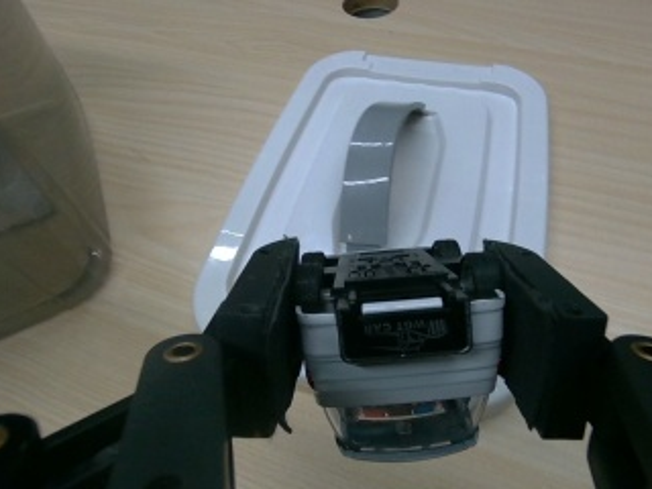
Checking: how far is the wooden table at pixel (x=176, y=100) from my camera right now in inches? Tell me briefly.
Somewhere near 13.2 inches.

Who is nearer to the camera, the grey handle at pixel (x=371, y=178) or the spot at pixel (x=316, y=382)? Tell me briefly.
The spot at pixel (x=316, y=382) is nearer.

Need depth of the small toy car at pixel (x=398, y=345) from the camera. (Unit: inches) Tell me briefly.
Around 3.1 inches.

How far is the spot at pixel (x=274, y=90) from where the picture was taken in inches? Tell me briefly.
It's about 13.0 inches away.

